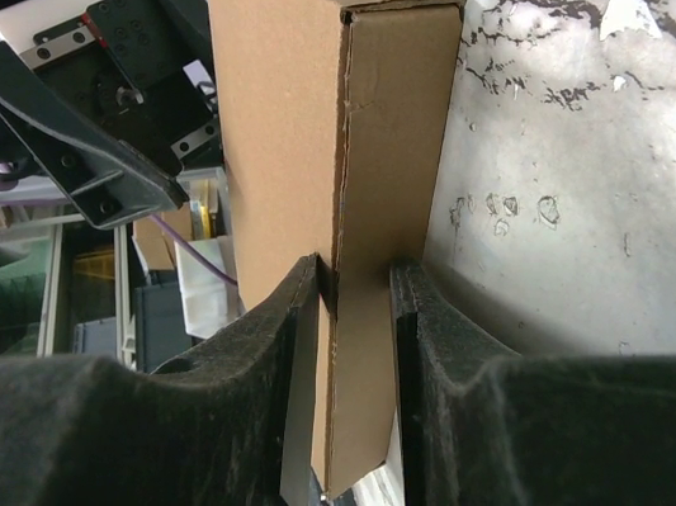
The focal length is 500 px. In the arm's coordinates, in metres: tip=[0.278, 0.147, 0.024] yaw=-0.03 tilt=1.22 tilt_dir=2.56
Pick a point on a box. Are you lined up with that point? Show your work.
Box: pixel (336, 37)
Where the gripper would land if it went straight down: (416, 253)
Gap right in the image ≈ 0.022 m (measured in the arm's xy plane; from this camera angle, the point appears left of the landing spot)
Gap up in the image ≈ 0.066 m
Image right, in the arm's axes = (cos(yaw), sin(yaw)) = (cos(-0.03), sin(-0.03)) = (1.000, -0.030)
Image up, in the arm's axes = (-sin(yaw), cos(yaw)) = (0.030, 1.000)
Move = gap right × image right + gap up × image up = 0.022 × (1.000, -0.030) + 0.066 × (0.030, 1.000) = (0.024, 0.065) m
Target = tip + move = (0.278, 0.147) + (0.024, 0.065) = (0.302, 0.212) m
Distance to move = √(0.024² + 0.065²) = 0.069 m
Lined up (within 0.02 m)? 0.069 ≥ 0.02, so no
